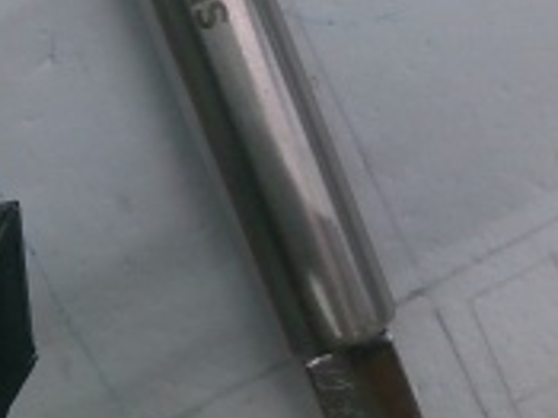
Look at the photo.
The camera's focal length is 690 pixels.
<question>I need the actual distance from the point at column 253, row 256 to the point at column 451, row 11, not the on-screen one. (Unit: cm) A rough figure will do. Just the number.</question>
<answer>6</answer>
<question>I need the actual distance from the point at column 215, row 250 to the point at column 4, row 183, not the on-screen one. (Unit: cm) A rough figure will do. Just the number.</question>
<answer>4</answer>
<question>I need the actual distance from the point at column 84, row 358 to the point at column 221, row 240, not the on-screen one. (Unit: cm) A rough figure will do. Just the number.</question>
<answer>3</answer>
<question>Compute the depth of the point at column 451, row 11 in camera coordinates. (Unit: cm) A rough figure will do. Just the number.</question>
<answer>13</answer>
